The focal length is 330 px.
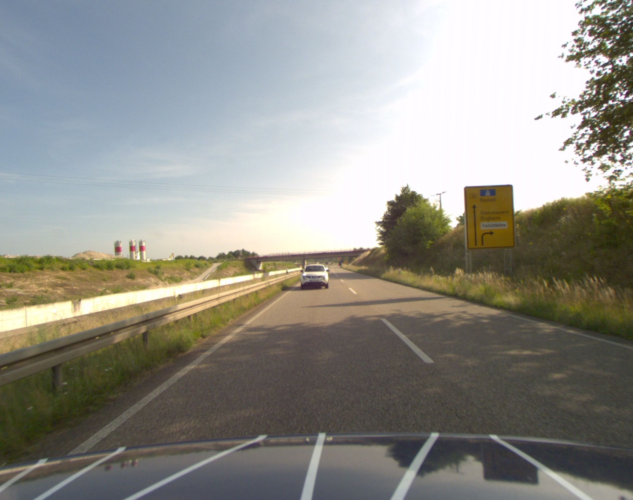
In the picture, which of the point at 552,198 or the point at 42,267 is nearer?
the point at 552,198

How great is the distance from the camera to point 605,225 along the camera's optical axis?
48.5 feet

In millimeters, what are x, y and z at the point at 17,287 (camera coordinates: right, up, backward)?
(-42357, -5381, -47938)

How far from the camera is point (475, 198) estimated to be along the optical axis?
52.9 ft

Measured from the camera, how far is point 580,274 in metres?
12.5

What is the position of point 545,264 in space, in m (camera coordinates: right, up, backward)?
(10.50, -0.68, -15.02)

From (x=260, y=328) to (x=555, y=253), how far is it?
13.8 metres

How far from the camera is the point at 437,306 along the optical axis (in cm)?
1227

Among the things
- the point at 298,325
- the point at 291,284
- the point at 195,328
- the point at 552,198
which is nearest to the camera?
the point at 195,328

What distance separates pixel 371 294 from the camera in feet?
56.7

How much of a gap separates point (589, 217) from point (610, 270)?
21.7ft

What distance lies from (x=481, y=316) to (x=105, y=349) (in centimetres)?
946

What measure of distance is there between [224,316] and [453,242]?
26.2 meters

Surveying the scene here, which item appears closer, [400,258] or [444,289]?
[444,289]

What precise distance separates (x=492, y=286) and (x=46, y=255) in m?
76.4

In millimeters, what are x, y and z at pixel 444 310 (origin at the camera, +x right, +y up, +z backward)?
(4357, -2067, -11182)

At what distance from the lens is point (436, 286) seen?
56.0ft

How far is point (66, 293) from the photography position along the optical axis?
52.7 metres

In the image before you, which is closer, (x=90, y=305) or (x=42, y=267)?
(x=90, y=305)

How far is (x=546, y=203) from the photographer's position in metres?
21.2

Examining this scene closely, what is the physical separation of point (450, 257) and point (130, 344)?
999 inches

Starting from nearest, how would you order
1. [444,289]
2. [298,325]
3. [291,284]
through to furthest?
[298,325] → [444,289] → [291,284]

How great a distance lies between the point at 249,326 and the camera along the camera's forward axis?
9201 mm
